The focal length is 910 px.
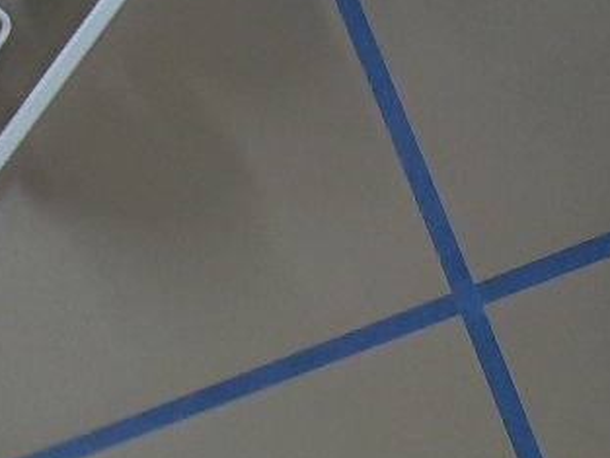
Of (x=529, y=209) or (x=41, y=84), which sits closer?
(x=529, y=209)

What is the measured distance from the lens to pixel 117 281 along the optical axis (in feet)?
1.341

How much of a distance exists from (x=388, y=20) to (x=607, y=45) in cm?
9.4

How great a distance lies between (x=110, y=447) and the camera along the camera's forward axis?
39.9 cm

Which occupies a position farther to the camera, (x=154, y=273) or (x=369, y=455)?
(x=154, y=273)

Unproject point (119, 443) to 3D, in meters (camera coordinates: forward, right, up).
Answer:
(0.399, -0.081, -0.094)

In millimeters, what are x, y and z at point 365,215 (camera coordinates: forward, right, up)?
(392, 26, 6)

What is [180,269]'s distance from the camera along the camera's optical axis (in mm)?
404

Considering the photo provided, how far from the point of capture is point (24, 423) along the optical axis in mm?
408

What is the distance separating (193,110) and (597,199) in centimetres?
18.0

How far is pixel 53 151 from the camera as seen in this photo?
1.388 ft

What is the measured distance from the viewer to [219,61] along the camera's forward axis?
414 mm

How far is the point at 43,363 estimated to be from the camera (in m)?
0.410

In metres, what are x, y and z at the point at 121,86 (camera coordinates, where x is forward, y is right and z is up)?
(0.421, -0.082, 0.064)

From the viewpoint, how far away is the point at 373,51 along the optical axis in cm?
40.1

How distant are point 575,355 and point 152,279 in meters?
0.186

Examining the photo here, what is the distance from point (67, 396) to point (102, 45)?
6.26 inches

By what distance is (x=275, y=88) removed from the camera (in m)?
0.407

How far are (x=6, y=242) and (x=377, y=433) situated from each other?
18.9 cm

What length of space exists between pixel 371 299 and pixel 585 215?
0.317 feet

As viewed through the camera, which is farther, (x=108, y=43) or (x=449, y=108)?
(x=108, y=43)
